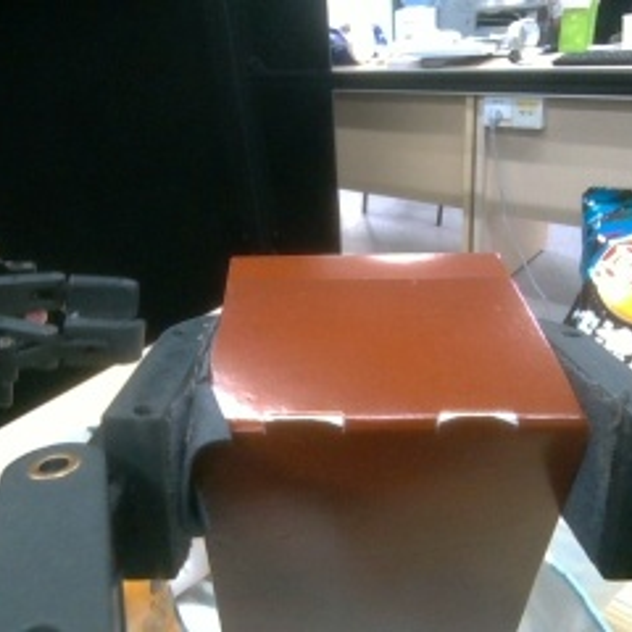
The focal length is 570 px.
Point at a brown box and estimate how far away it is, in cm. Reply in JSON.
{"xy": [385, 483], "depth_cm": 7.8}
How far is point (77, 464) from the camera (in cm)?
6.6
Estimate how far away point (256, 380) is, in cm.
8.0
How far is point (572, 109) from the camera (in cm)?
145.5
